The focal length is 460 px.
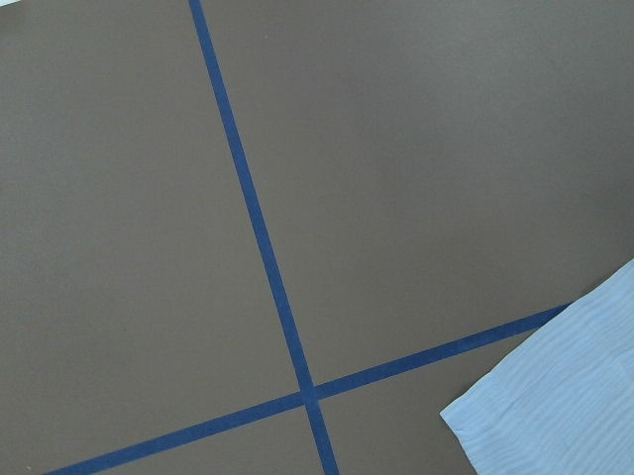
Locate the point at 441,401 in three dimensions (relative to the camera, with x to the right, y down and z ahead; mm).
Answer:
(89, 115, 330)

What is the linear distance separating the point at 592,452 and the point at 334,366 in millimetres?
189

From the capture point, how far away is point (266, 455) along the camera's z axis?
0.32 m

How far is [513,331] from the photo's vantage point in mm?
341

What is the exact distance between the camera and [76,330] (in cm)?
34.0

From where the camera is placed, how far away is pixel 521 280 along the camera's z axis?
1.146ft

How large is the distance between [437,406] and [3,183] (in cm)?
37.6

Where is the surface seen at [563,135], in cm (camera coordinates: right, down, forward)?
(20.1, -8.6, 37.6)

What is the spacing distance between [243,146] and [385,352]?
0.20 metres

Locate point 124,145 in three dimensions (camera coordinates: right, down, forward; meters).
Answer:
(-0.156, -0.076, 0.373)

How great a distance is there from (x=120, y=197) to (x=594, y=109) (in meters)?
0.39

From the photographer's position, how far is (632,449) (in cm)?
32.0

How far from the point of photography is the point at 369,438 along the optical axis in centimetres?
32.4

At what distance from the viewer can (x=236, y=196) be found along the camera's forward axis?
1.193 ft

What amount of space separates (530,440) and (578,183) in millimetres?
200

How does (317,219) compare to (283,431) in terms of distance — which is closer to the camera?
(283,431)

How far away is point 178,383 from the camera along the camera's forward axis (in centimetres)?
33.2

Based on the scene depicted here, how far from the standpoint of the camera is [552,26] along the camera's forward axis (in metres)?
0.40

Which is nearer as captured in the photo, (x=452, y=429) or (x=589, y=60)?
(x=452, y=429)

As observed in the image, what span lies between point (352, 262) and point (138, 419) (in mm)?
190

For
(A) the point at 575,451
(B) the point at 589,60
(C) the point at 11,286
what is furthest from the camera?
(B) the point at 589,60

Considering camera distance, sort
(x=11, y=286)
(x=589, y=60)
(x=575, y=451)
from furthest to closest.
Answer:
1. (x=589, y=60)
2. (x=11, y=286)
3. (x=575, y=451)

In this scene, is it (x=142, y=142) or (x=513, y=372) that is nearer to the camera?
(x=513, y=372)
